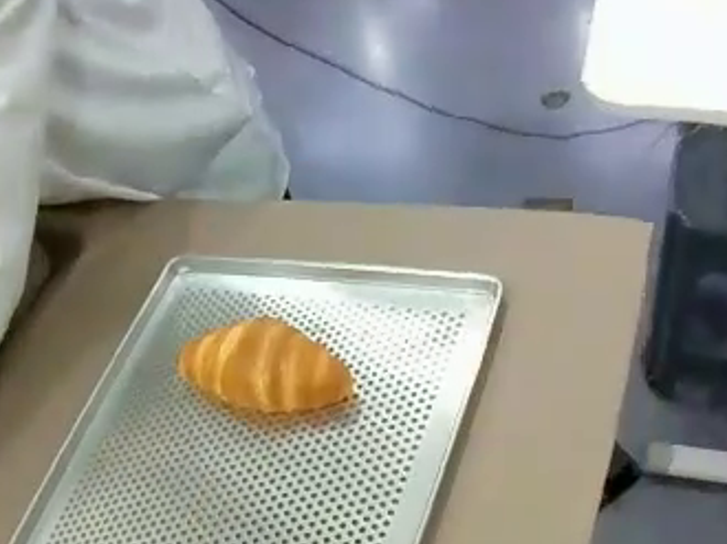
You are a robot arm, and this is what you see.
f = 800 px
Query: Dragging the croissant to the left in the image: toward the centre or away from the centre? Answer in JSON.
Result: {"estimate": "away from the centre"}
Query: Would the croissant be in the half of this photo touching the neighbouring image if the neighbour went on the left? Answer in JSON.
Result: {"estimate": "yes"}
